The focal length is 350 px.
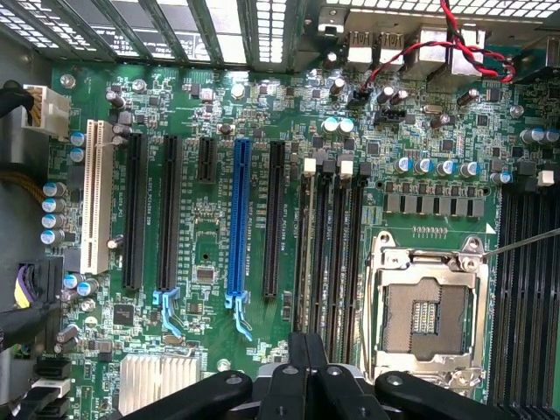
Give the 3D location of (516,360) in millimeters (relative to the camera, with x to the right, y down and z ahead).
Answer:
(148, 92, 213)

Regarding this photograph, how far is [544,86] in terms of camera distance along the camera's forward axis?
212mm

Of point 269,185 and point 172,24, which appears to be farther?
point 269,185

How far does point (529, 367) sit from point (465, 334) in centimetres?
4.6

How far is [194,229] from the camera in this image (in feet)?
0.68

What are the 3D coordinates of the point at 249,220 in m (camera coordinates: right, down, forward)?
(-0.018, 0.004, 0.209)

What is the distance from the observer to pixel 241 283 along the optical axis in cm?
20.2

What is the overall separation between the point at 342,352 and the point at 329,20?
0.19 m

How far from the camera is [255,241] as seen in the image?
0.689 ft

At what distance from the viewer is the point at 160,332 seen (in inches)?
8.20

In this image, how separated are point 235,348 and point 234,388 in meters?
0.13

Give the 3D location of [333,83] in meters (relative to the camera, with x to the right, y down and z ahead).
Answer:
(0.032, -0.076, 0.201)

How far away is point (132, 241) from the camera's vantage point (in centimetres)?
20.0

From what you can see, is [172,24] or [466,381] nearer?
[172,24]

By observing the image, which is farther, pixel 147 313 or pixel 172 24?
pixel 147 313

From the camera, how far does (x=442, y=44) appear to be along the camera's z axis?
151 mm

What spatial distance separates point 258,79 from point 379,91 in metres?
0.07

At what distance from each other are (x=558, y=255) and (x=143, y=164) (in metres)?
0.26

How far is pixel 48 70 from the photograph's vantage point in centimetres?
20.4

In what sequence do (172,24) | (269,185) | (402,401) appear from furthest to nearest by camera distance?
(269,185), (172,24), (402,401)

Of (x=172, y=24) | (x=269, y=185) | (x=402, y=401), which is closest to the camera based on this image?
(x=402, y=401)

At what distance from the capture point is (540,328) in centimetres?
21.2

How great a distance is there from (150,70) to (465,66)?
178 millimetres
